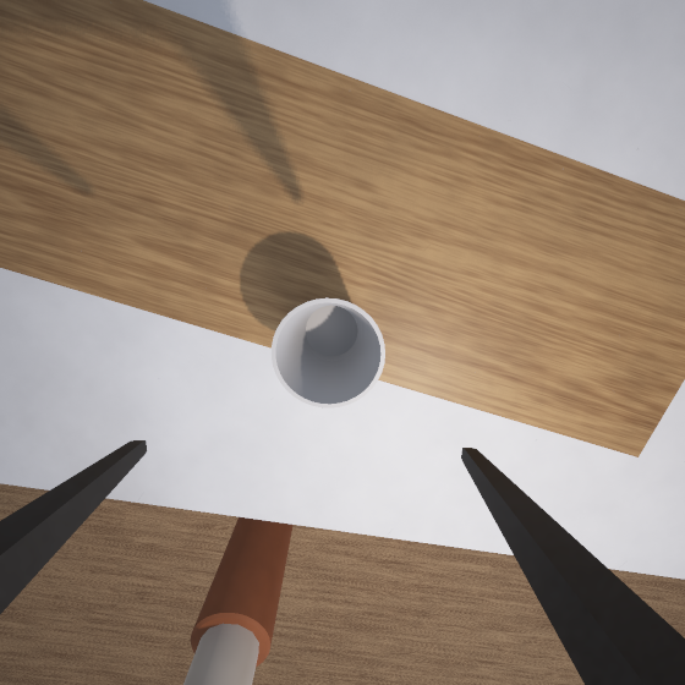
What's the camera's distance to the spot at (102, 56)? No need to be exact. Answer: About 244 millimetres.
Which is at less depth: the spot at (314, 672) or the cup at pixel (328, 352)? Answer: The cup at pixel (328, 352).
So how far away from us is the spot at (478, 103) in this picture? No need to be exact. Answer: About 253 millimetres.
